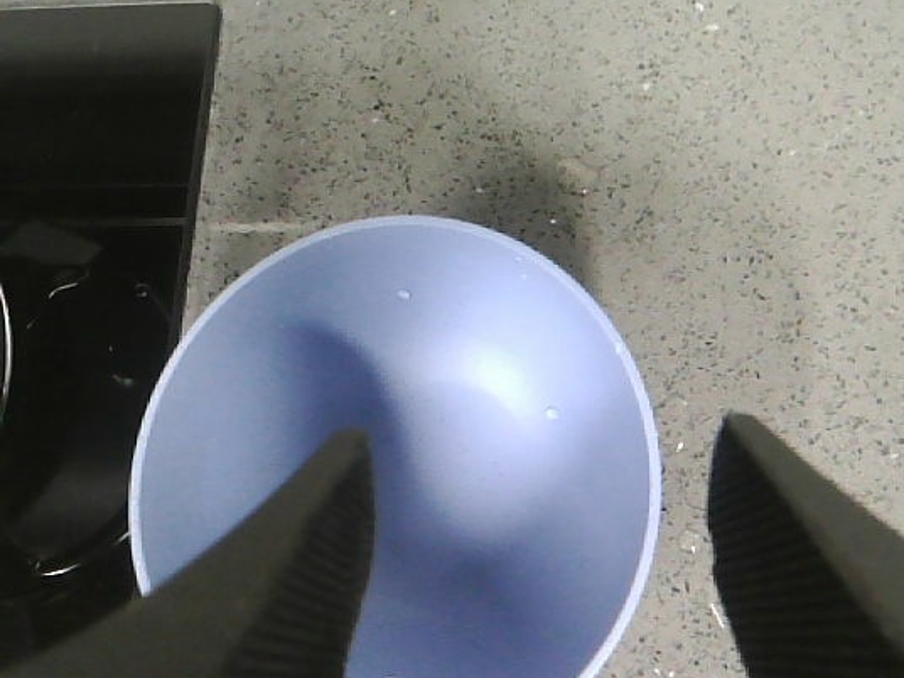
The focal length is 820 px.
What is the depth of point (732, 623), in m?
0.109
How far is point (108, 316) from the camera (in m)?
0.321
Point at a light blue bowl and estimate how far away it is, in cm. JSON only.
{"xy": [395, 447], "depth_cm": 29.3}
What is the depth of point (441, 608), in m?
0.257
